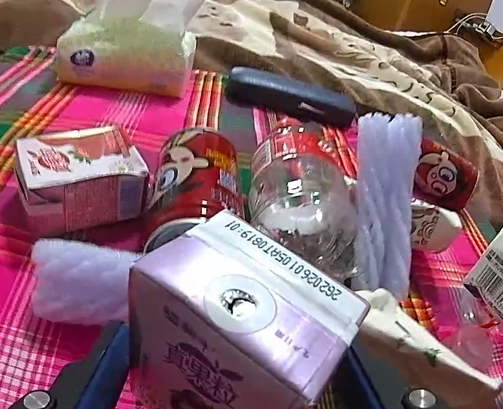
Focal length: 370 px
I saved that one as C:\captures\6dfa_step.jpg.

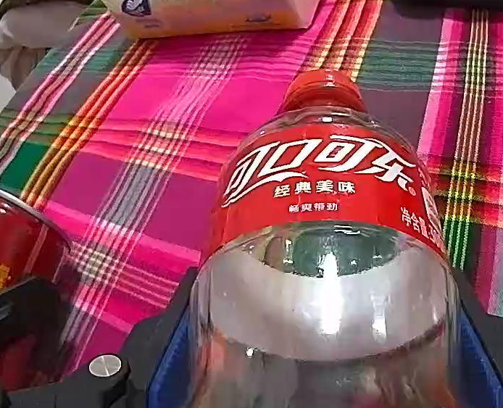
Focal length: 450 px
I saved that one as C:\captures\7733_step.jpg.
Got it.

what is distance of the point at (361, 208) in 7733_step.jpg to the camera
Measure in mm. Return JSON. {"value_mm": 87}
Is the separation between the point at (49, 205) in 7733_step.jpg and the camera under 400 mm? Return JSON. {"value": true}
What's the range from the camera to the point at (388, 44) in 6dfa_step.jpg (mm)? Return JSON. {"value_mm": 1439}
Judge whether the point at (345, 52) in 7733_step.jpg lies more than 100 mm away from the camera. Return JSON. {"value": true}
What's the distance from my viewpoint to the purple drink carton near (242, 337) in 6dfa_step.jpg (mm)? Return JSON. {"value_mm": 78}
